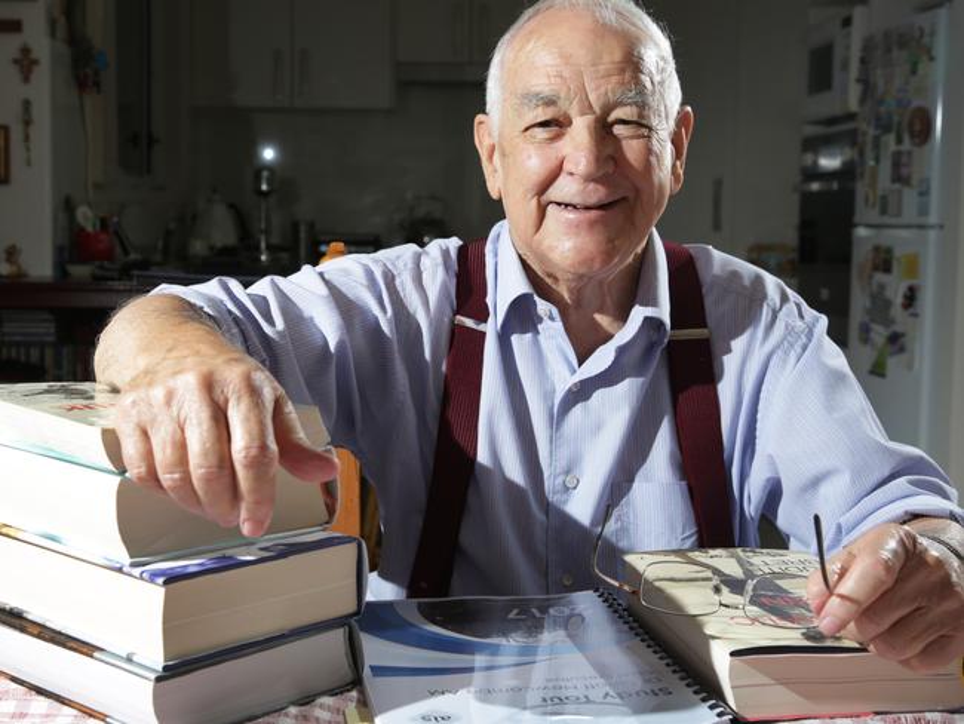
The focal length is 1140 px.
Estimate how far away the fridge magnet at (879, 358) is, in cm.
378.9
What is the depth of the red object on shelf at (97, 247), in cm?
396.3
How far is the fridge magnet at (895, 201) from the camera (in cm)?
367.0
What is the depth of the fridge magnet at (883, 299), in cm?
377.7
